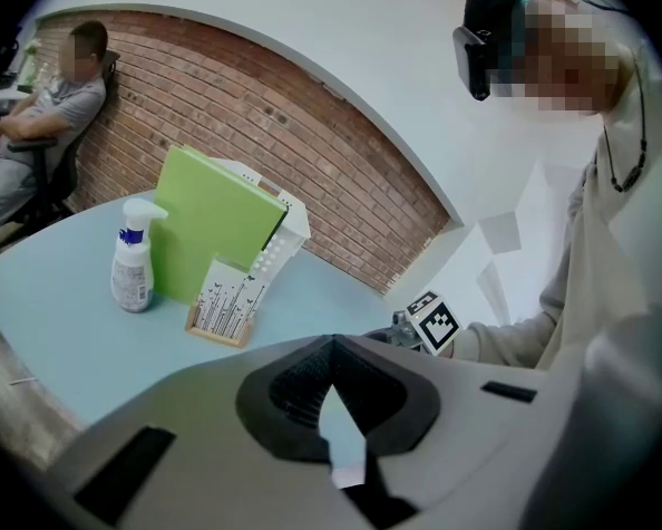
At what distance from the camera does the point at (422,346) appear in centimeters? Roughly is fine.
Roughly 21 cm.
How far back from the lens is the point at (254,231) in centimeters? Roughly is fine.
Roughly 20 cm.
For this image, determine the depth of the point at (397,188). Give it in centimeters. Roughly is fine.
Roughly 79 cm.
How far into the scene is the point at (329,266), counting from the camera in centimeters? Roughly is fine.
Roughly 91 cm.
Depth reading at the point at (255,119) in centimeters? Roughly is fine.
Roughly 53 cm.
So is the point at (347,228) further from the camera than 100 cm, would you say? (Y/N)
N.
